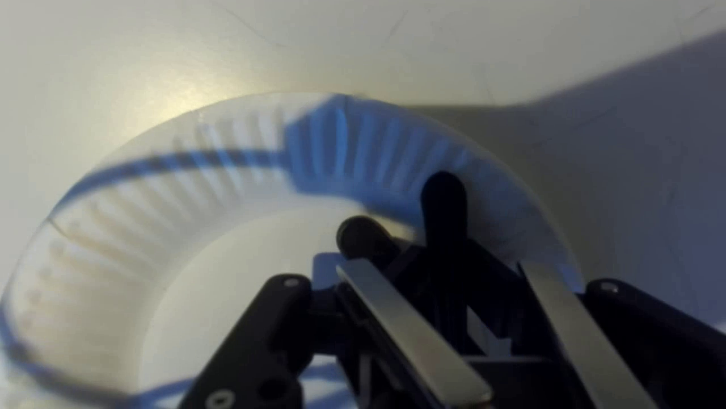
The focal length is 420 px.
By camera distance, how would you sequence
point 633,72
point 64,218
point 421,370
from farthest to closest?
1. point 633,72
2. point 64,218
3. point 421,370

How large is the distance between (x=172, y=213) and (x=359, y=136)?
74 mm

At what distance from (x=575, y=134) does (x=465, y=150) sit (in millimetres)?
51

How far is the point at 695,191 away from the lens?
172 mm

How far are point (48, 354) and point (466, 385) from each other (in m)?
0.155

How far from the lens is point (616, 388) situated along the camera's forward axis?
7.5 centimetres

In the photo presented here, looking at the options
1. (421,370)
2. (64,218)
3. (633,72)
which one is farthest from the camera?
(633,72)

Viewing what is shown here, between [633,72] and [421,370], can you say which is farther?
[633,72]

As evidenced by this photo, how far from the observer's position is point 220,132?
0.144 m

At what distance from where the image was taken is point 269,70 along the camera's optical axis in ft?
0.503

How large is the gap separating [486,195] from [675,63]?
0.093 m

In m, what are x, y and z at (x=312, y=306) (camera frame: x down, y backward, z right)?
(0.027, -0.111, -0.014)

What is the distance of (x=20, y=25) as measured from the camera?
0.145 meters

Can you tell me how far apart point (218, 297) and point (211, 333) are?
0.015 metres

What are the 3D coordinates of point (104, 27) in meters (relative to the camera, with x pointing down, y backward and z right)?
(-0.063, -0.147, -0.092)

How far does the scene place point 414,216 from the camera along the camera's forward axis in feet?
0.530

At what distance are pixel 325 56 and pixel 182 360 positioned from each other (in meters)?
0.130

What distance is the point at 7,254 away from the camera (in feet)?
0.514

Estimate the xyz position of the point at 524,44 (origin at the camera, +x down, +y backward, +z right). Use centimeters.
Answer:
(-6.2, -15.8, 6.1)

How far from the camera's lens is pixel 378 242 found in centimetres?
15.7

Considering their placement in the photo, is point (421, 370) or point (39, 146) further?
point (39, 146)

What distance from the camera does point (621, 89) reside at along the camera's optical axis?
6.43 inches
